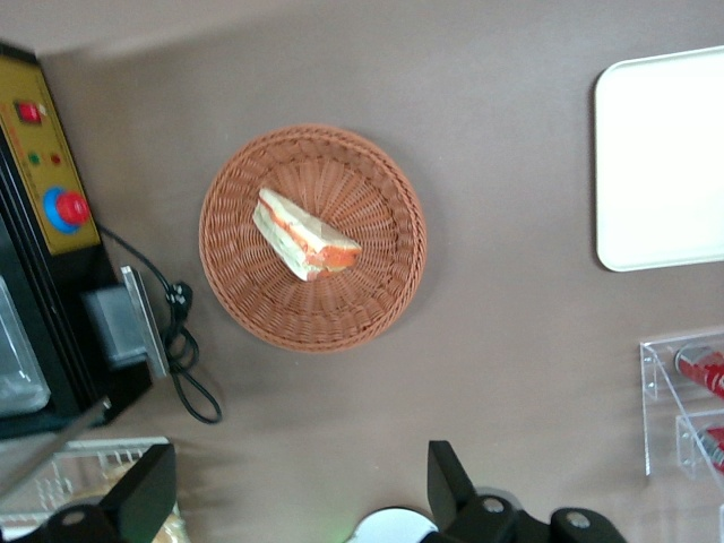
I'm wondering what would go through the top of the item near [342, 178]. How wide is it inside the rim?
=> Approximately 26.7 cm.
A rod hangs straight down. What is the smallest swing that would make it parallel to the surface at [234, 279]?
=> Approximately 47°.
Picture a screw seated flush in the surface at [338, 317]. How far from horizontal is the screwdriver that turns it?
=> Approximately 53°.
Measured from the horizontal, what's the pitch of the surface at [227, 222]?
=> Approximately 41°.
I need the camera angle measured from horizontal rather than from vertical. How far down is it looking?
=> Approximately 79°.
